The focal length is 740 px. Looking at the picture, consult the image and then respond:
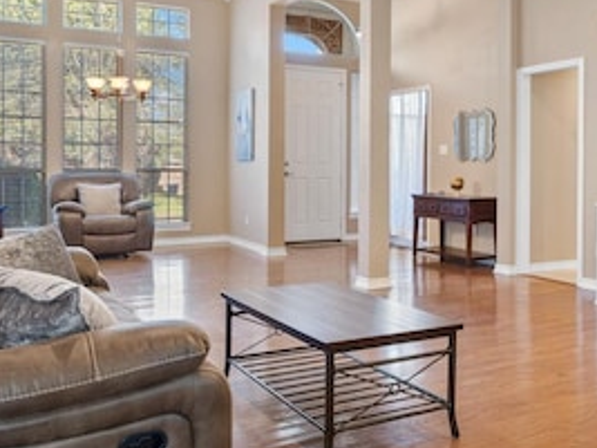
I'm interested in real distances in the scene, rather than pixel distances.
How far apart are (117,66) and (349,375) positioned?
22.2ft

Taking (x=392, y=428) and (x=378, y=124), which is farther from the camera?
(x=378, y=124)

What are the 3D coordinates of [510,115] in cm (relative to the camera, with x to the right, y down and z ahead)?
(210, -107, 702)

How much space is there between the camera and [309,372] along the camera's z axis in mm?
3925

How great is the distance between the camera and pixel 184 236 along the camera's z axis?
32.9 ft

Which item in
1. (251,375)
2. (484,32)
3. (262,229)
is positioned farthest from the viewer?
(262,229)

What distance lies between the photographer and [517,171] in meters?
7.05

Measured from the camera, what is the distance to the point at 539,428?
9.93ft

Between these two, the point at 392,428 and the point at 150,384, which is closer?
the point at 150,384

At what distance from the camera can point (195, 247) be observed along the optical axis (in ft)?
32.2

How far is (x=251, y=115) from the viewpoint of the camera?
9.25 metres

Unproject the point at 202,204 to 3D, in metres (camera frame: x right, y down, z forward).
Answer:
(-1.20, -0.27, 10.09)

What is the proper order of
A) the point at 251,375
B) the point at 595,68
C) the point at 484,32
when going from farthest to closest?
the point at 484,32 > the point at 595,68 > the point at 251,375

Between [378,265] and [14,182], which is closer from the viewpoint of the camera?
[378,265]

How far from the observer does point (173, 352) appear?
2.01m

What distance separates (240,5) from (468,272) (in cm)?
468

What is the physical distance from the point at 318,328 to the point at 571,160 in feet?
16.5

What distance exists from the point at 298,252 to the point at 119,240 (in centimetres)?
204

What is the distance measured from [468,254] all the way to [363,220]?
4.89 ft

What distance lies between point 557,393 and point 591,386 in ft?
0.71

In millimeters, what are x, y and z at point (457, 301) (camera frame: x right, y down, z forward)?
(1280, 621, 5861)

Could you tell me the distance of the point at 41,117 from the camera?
368 inches

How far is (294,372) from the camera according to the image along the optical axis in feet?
12.9
